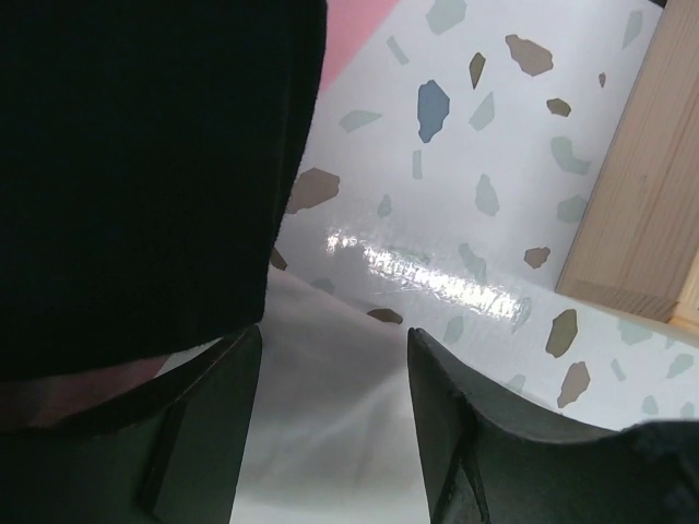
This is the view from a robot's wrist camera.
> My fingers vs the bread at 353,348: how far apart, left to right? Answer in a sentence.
No bread in view, so I can't say.
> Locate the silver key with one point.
I don't see any silver key in this image.
> Is the fingertip distance to the white cloth at 328,438 shorter than 7.5 cm? Answer yes or no.
Yes
